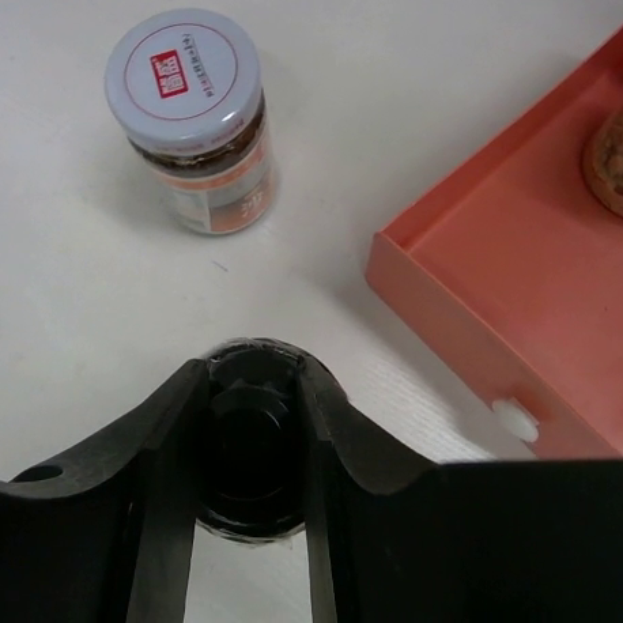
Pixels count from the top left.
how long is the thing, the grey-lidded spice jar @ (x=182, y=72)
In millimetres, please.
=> Probably 100 millimetres.
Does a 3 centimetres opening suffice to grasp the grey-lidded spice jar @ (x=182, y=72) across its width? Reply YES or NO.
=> NO
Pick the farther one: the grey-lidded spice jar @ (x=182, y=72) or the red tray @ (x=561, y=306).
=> Looks like the red tray.
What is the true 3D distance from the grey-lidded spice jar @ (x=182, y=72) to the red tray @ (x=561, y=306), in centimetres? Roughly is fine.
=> 21 centimetres
